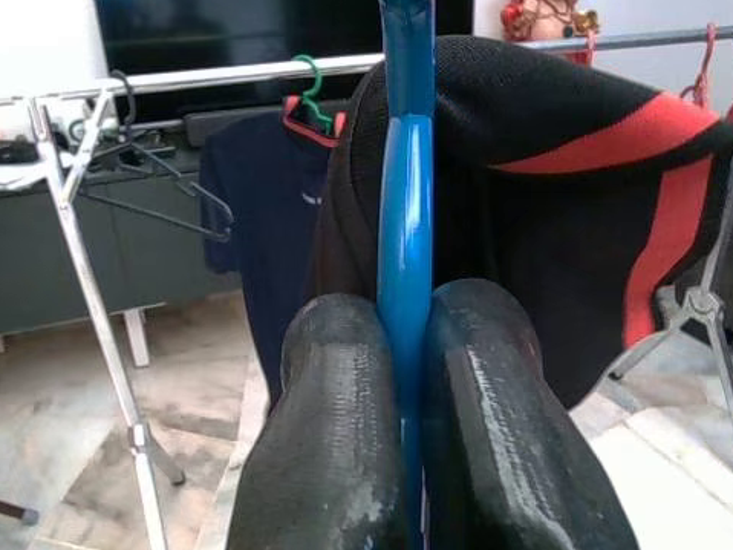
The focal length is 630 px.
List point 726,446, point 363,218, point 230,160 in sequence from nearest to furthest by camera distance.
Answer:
point 363,218, point 230,160, point 726,446

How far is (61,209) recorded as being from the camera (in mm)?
748

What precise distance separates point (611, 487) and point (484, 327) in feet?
0.091

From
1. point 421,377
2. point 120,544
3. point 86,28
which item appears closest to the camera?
point 421,377

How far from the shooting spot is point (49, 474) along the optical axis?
3.992 feet

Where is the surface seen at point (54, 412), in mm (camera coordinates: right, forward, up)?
(-726, 1403, -321)

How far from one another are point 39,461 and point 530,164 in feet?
4.533

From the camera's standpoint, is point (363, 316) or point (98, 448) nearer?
point (363, 316)

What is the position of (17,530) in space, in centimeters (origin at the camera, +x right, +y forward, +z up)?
(-63.1, 108.6, -46.3)

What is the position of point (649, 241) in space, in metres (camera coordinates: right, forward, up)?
(0.076, 0.164, 0.009)

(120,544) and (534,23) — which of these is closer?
(120,544)

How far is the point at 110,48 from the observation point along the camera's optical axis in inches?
56.56

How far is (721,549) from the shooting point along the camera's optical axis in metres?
1.028

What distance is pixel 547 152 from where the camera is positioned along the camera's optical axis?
0.473 ft

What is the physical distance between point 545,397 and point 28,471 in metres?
1.413

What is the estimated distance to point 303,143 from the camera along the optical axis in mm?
803

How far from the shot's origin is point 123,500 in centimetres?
114.7

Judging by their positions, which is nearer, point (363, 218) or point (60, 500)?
point (363, 218)

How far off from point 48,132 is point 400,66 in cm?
73.4

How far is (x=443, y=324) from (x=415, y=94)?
0.040 m

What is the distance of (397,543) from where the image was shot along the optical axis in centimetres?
6.2

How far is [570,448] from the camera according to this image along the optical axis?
64 mm

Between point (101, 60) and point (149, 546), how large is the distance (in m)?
1.160
